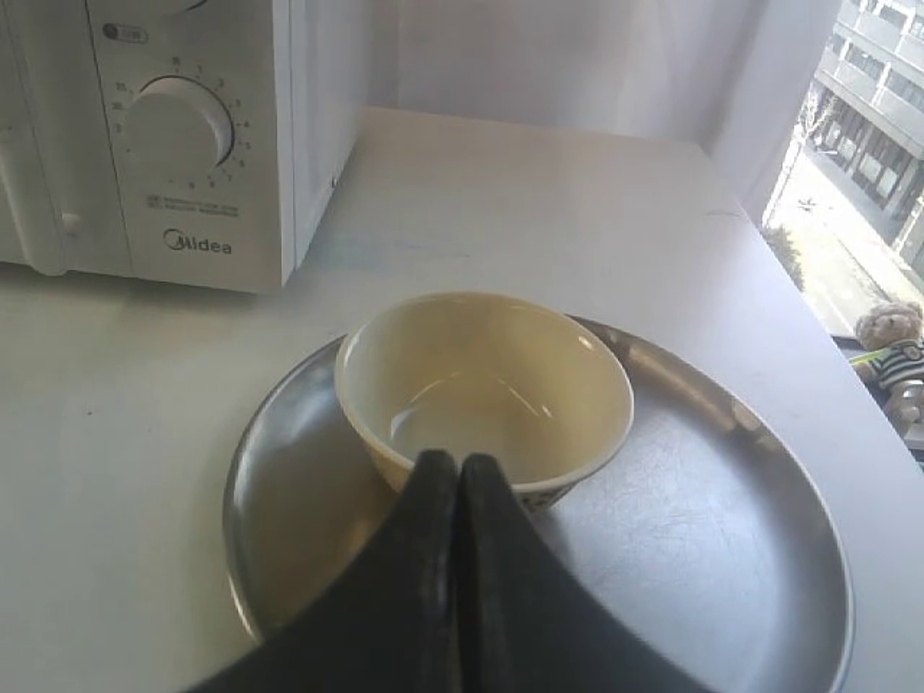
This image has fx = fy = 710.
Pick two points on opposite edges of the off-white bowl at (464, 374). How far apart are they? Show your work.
Actual size ≈ 12.9 cm
Edges: (335, 376), (631, 418)
Size in pixels = √((631 − 335)² + (418 − 376)²) = 299 px
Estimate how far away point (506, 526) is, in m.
0.092
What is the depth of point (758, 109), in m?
0.771
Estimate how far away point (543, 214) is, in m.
0.581
